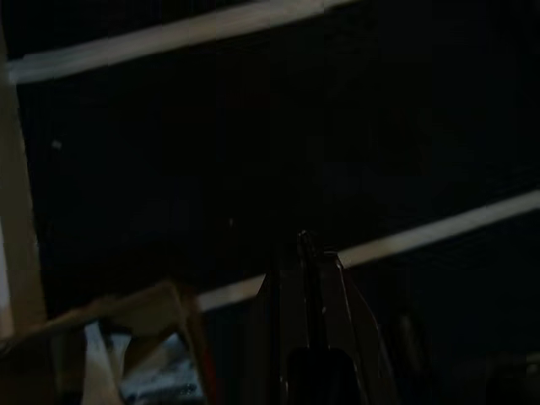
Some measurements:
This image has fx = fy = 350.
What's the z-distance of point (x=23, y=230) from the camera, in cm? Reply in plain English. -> Point (x=23, y=230) appears at a camera distance of 58.8 cm.
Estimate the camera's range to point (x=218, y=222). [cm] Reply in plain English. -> Along the camera's viewing axis, point (x=218, y=222) is 63.3 cm out.
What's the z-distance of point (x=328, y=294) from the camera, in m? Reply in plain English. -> Point (x=328, y=294) appears at a camera distance of 0.079 m.
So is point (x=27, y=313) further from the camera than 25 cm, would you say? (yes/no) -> Yes
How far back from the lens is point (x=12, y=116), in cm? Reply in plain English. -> Measured from the camera, point (x=12, y=116) is 66.8 cm away.
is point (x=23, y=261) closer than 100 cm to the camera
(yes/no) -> Yes
